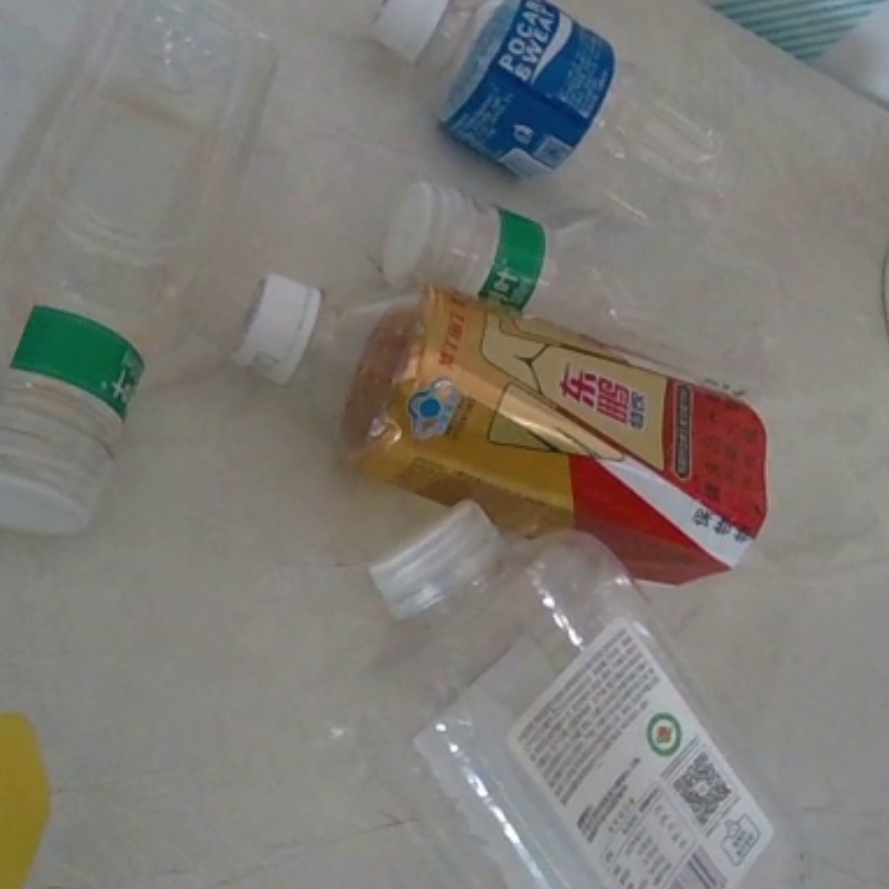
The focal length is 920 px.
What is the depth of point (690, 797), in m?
0.27
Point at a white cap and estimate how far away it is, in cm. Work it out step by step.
Position in the image: (414, 8)
Opposite edges: (383, 0), (435, 27)
Apparent span = sqrt((435 - 383)**2 + (27 - 0)**2) = 59 px
Physical span ~ 2.2 cm
Distance from the camera = focal length * physical span / apparent span = 920 * 2.2 / 59 = 34.3 cm
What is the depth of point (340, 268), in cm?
33.4
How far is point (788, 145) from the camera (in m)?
0.53
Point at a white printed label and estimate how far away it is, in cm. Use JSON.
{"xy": [671, 829], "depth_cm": 26.5}
